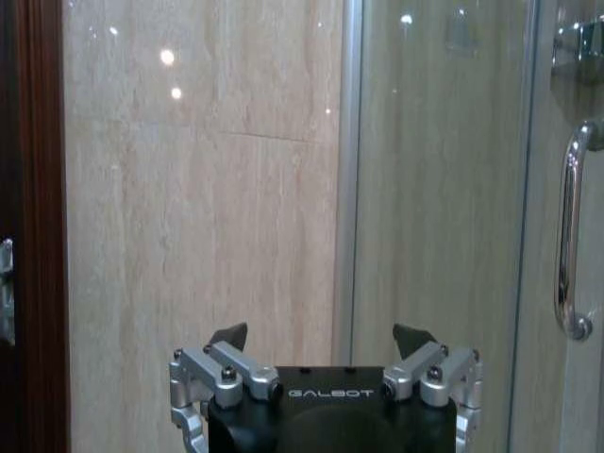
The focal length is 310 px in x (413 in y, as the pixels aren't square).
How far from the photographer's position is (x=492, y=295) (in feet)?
1.171

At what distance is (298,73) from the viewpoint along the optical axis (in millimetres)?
623

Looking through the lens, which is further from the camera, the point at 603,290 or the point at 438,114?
the point at 438,114

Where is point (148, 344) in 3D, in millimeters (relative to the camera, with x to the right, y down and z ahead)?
(-279, 158, 556)

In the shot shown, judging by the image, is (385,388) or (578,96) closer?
(385,388)

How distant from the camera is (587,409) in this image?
0.945ft

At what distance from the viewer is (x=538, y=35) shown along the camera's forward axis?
31.6 cm

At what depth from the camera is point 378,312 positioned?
584 millimetres

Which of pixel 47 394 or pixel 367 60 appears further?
pixel 367 60

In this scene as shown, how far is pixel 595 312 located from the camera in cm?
28.3

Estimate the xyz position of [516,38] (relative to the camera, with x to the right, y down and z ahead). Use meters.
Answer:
(0.239, -0.158, 0.337)

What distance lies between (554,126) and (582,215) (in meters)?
0.073

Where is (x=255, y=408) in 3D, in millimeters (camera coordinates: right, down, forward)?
(-18, 52, 119)

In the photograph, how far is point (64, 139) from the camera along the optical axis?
19.54 inches

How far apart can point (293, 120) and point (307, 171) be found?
0.082 m

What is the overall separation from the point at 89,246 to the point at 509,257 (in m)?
0.618

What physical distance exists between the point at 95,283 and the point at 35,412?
171 millimetres

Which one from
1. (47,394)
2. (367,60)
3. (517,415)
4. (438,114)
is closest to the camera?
(517,415)

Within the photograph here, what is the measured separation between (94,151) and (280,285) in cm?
37.4

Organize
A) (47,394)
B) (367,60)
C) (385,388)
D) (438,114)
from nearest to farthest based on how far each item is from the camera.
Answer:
(385,388) < (438,114) < (47,394) < (367,60)

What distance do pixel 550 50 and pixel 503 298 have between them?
0.654 ft

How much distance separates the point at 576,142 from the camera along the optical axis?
0.926 feet

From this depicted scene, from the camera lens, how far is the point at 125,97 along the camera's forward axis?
525mm
